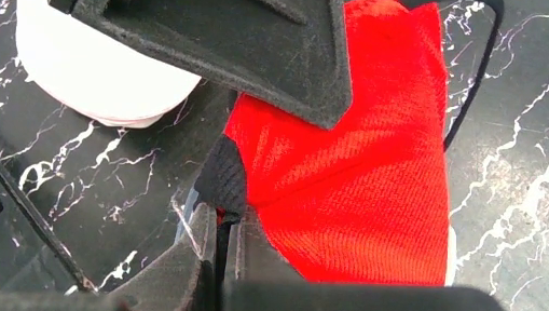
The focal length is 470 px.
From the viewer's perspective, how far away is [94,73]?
1.124 feet

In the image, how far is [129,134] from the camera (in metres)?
0.42

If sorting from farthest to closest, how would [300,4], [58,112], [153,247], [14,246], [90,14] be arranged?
1. [58,112]
2. [14,246]
3. [153,247]
4. [300,4]
5. [90,14]

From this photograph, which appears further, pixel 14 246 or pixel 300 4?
pixel 14 246

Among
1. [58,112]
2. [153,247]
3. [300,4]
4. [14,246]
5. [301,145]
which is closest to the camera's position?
[300,4]

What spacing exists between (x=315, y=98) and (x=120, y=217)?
11.91 inches

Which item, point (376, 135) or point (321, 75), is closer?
point (321, 75)

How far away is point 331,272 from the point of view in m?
0.15

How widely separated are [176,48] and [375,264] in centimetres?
9.5

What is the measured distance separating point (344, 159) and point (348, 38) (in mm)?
39

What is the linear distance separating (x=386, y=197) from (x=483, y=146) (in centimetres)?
23.8

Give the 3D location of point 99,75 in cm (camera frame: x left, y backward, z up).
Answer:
(13.1, -34.4, 6.0)

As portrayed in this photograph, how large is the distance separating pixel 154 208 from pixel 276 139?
27.0cm

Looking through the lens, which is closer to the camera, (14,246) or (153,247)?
(153,247)

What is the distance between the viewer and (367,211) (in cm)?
15.7

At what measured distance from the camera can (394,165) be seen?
0.522ft

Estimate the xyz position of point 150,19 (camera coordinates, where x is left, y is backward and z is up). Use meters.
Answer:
(0.029, -0.108, 0.032)

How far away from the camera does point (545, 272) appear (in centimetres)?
32.0

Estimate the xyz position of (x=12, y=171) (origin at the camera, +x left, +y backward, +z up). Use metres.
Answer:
(0.250, -0.433, -0.015)

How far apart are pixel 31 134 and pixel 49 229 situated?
0.10 meters

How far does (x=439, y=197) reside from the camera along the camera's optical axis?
16.8 cm

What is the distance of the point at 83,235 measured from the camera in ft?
1.29

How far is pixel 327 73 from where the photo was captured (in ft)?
0.44
